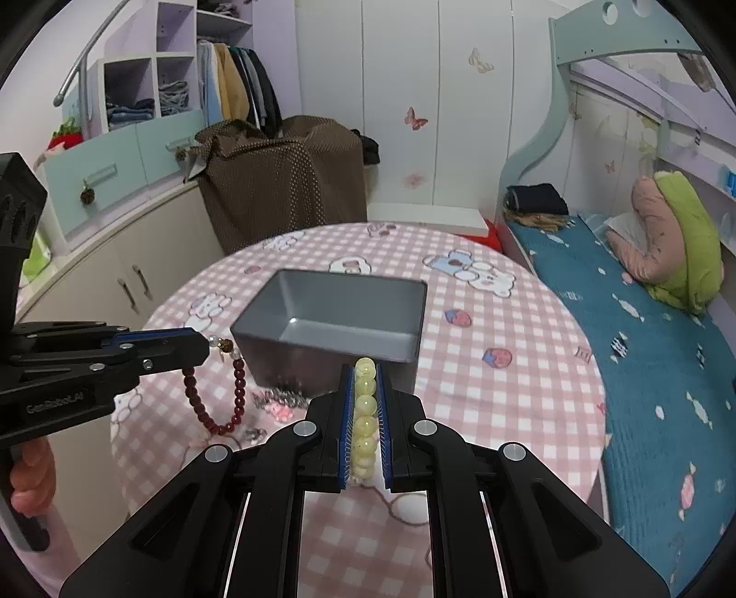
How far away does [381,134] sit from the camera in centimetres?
134.6

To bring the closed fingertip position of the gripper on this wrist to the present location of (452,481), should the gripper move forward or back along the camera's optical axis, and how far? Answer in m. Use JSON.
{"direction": "back", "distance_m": 0.072}

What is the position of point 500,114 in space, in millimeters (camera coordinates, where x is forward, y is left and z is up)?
(1126, -719, 1011)

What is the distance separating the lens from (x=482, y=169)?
1.353m

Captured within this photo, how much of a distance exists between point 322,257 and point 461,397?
29.2 centimetres

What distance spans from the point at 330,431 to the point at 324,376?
4.99 inches

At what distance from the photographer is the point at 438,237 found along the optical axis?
463 mm

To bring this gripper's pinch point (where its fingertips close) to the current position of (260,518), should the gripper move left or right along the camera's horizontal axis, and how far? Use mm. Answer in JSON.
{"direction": "left", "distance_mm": 24}

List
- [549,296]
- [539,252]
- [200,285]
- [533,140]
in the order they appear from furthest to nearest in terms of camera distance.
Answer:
1. [533,140]
2. [539,252]
3. [200,285]
4. [549,296]

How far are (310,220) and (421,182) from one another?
2.883ft

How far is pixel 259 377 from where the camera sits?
0.234 metres

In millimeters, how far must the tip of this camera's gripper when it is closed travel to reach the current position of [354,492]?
100

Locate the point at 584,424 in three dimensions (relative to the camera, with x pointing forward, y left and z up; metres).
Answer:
(0.180, -0.197, -0.106)

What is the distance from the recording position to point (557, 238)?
1.102 meters

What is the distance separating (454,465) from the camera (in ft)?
0.205

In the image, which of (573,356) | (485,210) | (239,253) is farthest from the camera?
(485,210)

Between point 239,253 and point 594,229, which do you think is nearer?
point 239,253

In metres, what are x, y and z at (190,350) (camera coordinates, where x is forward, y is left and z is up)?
(0.128, 0.091, -0.023)

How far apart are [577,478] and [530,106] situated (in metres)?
1.658

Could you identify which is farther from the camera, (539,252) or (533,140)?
(533,140)

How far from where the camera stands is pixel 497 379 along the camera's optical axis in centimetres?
23.5

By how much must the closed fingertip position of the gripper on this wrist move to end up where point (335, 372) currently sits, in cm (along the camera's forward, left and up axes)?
(6.9, 2.2, -1.1)

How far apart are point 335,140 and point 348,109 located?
55.1 centimetres

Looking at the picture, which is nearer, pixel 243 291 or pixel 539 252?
pixel 243 291

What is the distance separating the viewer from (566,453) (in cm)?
16.4

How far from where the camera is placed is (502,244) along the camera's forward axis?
1.362 meters

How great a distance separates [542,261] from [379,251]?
2.809ft
